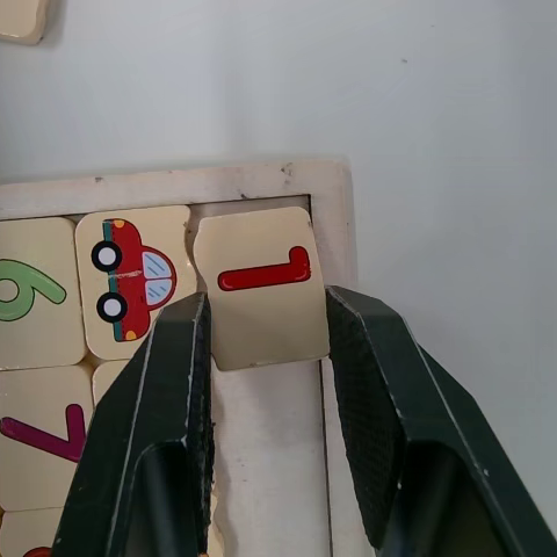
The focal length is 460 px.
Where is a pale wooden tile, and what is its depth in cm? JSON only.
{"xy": [16, 263], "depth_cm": 11.0}
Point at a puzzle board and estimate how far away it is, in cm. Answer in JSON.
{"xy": [316, 186], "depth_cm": 11.2}
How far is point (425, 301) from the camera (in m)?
0.117
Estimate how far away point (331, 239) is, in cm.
11.3
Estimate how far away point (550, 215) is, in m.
0.116
